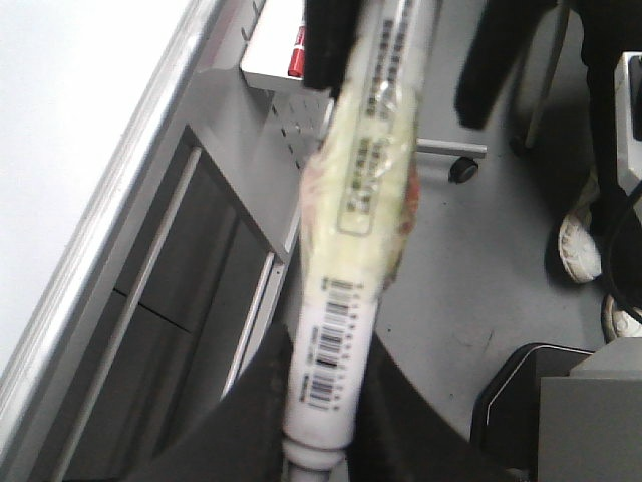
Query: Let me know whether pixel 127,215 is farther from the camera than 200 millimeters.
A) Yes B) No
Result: A
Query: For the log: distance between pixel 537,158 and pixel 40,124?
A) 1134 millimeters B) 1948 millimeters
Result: A
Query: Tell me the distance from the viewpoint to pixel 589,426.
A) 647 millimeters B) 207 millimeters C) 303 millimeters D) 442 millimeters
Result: A
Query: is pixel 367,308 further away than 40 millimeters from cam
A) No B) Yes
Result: B
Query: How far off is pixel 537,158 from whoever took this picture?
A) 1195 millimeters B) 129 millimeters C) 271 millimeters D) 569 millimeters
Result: A
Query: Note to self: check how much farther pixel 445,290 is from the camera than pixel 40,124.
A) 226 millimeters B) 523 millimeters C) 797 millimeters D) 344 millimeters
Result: C
